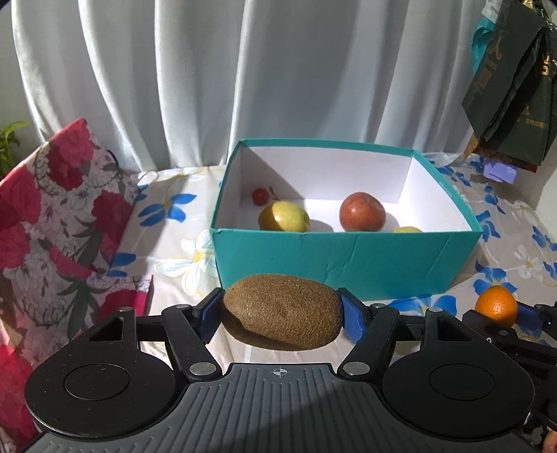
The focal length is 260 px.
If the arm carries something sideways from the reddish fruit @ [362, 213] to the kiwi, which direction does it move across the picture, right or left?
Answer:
Left
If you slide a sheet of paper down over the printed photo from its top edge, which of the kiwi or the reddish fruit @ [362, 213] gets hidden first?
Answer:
The reddish fruit
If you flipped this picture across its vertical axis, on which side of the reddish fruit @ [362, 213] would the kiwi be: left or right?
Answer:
Right
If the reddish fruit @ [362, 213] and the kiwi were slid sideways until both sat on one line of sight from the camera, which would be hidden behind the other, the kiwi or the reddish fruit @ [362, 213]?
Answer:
The reddish fruit
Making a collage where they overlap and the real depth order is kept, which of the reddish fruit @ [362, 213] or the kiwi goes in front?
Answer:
The kiwi
